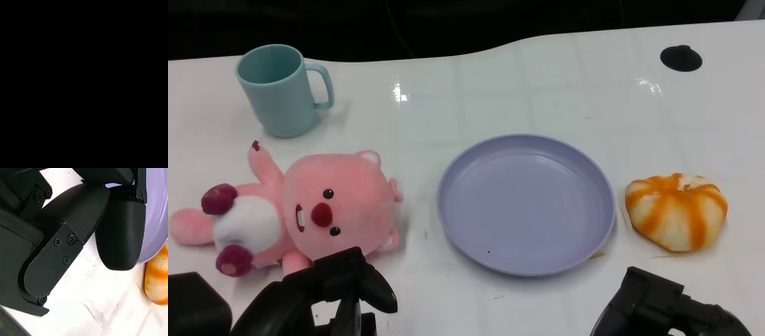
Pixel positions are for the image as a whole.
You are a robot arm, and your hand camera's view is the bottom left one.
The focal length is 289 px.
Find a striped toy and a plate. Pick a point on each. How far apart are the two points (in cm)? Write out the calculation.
Striped toy: at (164, 276), depth ≈ 46.3 cm
Plate: at (164, 186), depth ≈ 47.6 cm
Difference across the image ≈ 14.6 cm
Depth difference = 47.6 - 46.3 = 1.3 cm
Total distance = sqrt(difference across the image^2 + depth difference^2) = sqrt(14.6^2 + 1.3^2) = 14.7 cm
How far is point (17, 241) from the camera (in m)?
0.093
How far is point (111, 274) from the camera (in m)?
0.412
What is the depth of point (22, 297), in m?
0.097
